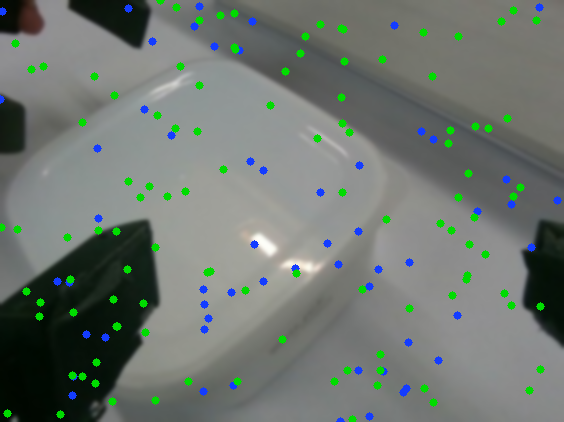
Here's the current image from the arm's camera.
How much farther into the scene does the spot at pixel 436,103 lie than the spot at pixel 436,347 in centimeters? The offset in depth of the spot at pixel 436,103 relative to the spot at pixel 436,347 is 6.6 cm.
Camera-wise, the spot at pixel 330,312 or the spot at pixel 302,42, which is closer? Of the spot at pixel 330,312 and the spot at pixel 302,42, the lower depth value goes to the spot at pixel 330,312.
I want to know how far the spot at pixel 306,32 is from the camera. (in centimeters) In this image, the depth of the spot at pixel 306,32 is roughly 27.4 cm.
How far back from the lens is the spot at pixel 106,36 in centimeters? The depth of the spot at pixel 106,36 is 33.9 cm.
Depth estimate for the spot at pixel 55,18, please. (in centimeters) The depth of the spot at pixel 55,18 is 37.2 cm.
